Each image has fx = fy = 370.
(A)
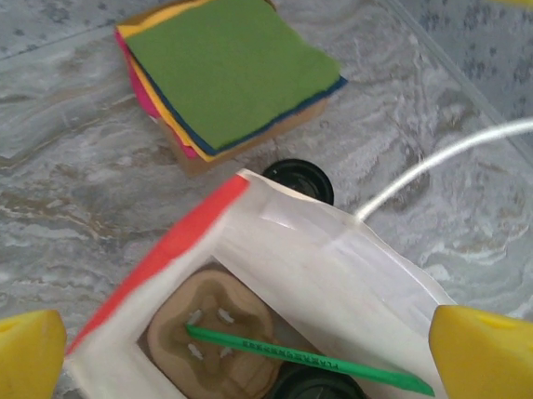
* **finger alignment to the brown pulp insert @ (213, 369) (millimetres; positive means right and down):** -30, 248
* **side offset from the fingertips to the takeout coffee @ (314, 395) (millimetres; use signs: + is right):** 56
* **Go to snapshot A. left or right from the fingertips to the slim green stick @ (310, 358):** right
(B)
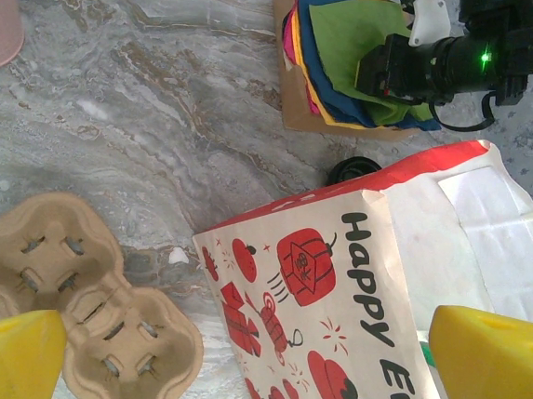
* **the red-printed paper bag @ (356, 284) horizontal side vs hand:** right
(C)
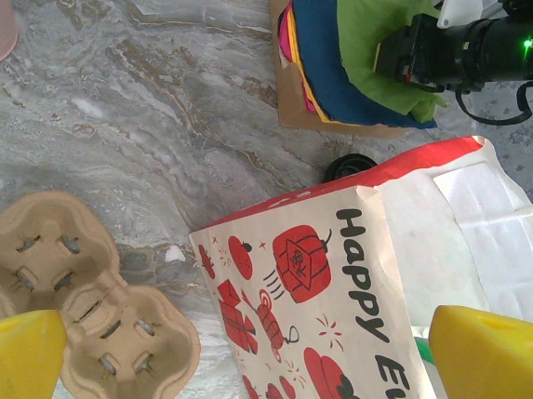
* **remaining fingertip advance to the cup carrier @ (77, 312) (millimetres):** 153
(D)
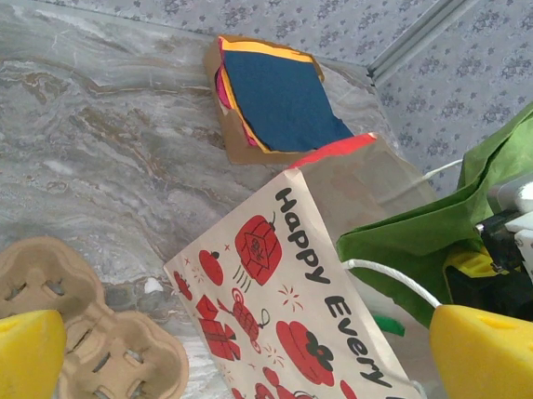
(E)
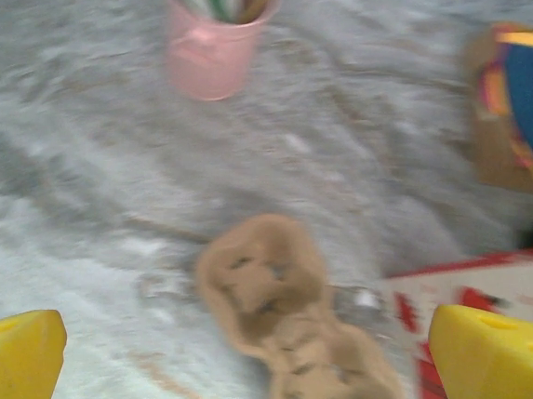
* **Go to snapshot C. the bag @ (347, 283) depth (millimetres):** 192
